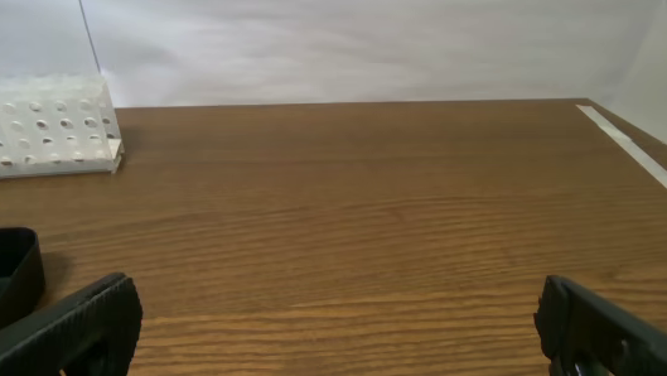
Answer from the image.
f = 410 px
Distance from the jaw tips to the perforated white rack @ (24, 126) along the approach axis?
The perforated white rack is 30.1 cm ahead.
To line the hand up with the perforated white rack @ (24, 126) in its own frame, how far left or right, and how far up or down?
Go 31.6 cm to the left and 7.9 cm down.
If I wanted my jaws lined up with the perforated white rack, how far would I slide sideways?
31.6 cm to the left, more or less.
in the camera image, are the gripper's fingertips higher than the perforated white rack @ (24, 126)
No.
